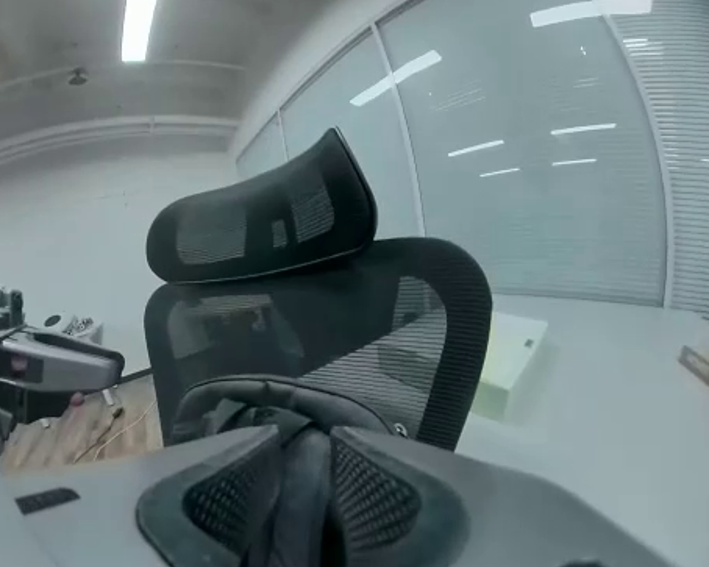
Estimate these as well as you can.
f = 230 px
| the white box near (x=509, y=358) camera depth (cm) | 33.7 |
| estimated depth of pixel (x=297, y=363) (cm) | 24.8 |
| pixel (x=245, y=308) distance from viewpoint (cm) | 27.8 |
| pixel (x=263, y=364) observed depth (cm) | 26.0 |
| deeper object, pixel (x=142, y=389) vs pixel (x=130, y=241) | pixel (x=130, y=241) |
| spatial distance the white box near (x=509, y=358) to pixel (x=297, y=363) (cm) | 32.3 |
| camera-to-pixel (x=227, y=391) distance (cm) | 21.2 |
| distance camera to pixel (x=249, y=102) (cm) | 194.9 |
